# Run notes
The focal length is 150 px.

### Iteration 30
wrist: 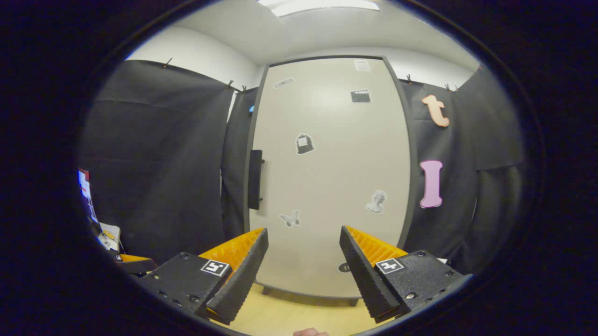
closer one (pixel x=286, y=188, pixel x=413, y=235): Pixel x=286, y=188

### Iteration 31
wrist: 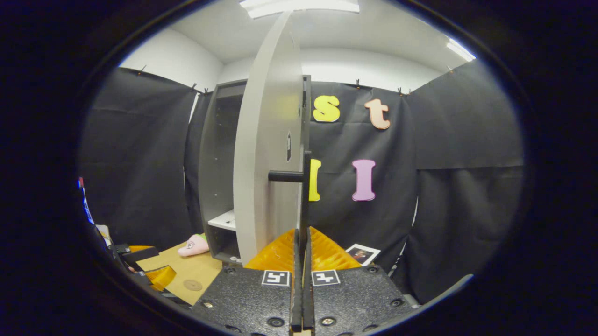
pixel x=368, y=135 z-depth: 85.7 cm
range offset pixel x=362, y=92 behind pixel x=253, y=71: 78.2 cm
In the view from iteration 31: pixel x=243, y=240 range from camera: 9.9 cm
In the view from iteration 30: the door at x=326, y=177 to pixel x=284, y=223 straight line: 15.3 cm
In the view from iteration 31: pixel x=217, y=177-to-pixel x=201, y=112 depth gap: 52.5 cm
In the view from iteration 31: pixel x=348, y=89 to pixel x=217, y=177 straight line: 103.4 cm
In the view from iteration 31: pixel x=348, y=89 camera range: 89.1 cm
